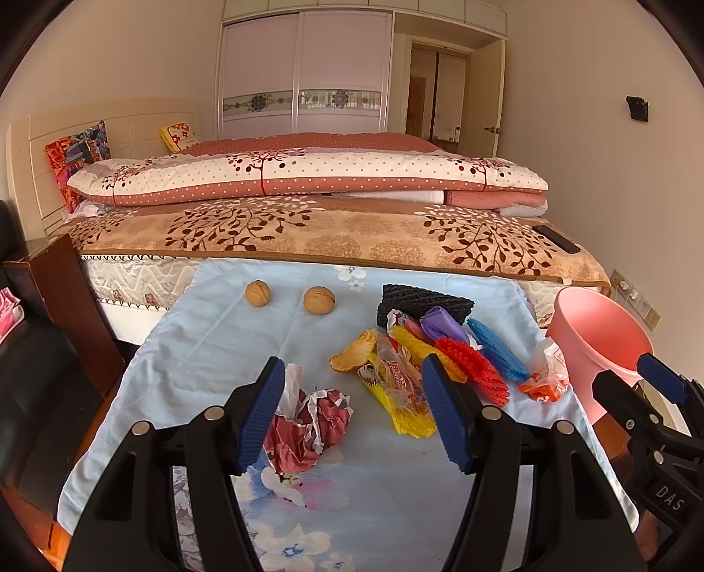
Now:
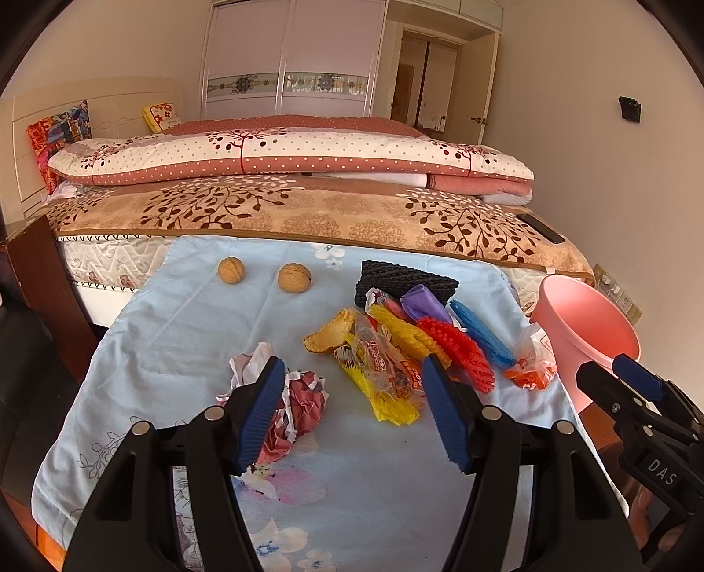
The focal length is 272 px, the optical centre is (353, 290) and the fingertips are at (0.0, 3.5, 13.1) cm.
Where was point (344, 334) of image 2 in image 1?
[367, 354]
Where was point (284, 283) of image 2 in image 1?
[309, 306]
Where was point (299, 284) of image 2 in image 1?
[324, 306]
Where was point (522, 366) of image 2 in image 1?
[536, 380]
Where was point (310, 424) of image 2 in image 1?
[336, 438]
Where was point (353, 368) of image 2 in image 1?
[375, 385]
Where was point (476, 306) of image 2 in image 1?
[493, 323]
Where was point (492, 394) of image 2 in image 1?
[506, 408]
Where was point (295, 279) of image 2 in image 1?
[320, 302]
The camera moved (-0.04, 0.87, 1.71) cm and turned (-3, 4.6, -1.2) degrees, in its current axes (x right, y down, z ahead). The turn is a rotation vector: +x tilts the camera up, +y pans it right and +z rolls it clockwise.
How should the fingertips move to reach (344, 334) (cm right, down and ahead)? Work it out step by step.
In image 1: (367, 354)
Lens distortion: small
Corrected for the turn = (367, 354) rotated by (3, -4.6, 1.2) degrees = (344, 339)
Parallax in y = 339 - 334 = 5 px, too small to triangulate
Depth ~ 25.6 cm
Right of the camera = (x - centre x) * depth / focal length = (344 - 353) * 25.6 / 272 = -0.8 cm
Down from the camera = (y - centre y) * depth / focal length = (334 - 290) * 25.6 / 272 = 4.1 cm
Offset = (right, down, depth) - fingertips = (-0.8, 4.1, 25.6) - (0.0, 3.5, 13.1) = (-0.8, 0.6, 12.5) cm
If I closed now, would that point be between the fingertips? no
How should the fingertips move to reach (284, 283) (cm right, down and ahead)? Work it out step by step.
In image 1: (309, 306)
Lens distortion: small
Corrected for the turn = (309, 306) rotated by (3, -4.6, 1.2) degrees = (286, 291)
Parallax in y = 291 - 283 = 8 px, too small to triangulate
Depth ~ 30.2 cm
Right of the camera ~ -7.8 cm
Down from the camera ~ -0.7 cm
Offset = (right, down, depth) - fingertips = (-7.8, -0.7, 30.2) - (0.0, 3.5, 13.1) = (-7.8, -4.2, 17.1) cm
If I closed now, would that point be between the fingertips? no
